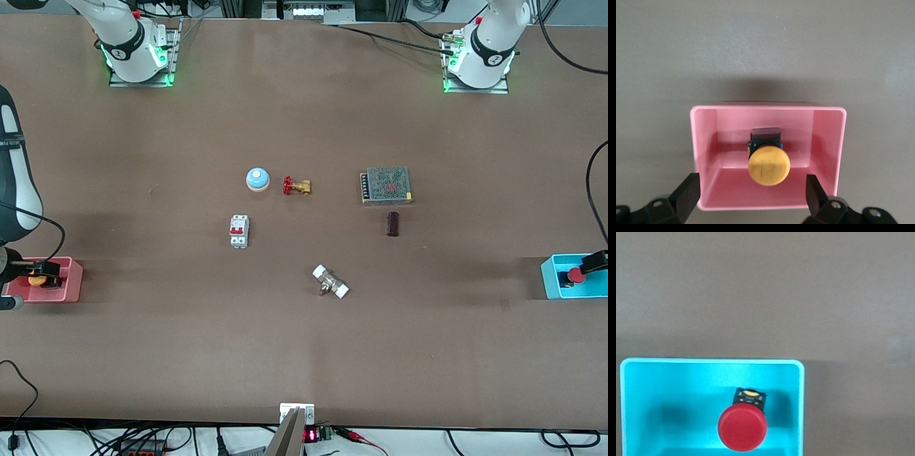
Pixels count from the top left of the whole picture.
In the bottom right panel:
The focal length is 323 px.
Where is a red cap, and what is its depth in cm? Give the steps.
Pixel: (742, 426)
Edges: (725, 444), (759, 409)
Size in pixels = √((759 - 725)² + (444 - 409)²) = 49 px
True size ≈ 3.7 cm
Depth = focal length × true size / size in pixels = 323 × 3.7 / 49 = 24.4 cm
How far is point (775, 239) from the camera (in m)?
0.312
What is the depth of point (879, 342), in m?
0.323
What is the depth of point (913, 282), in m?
0.319
